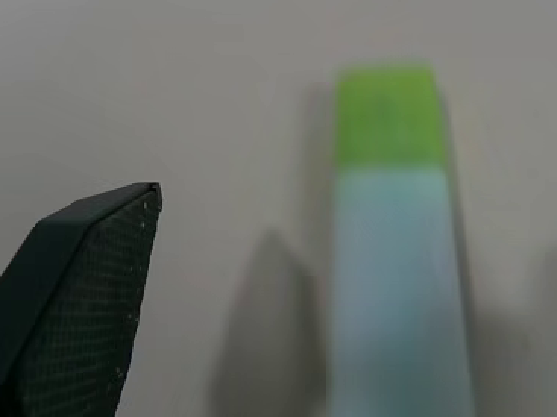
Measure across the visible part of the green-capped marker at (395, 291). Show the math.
Real span ~ 2.8 cm
Edges: (331, 291), (465, 291)
Span in pixels = 465 - 331 = 134 px
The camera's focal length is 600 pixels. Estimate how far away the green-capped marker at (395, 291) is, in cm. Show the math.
Depth = focal length * real span / span in pixels = 600 * 2.8 / 134 = 12.5 cm
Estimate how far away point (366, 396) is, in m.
0.112
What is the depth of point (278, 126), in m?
0.161
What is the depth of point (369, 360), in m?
0.116
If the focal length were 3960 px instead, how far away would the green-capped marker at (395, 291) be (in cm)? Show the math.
Depth = focal length * real span / span in pixels = 3960 * 2.8 / 134 = 82.7 cm
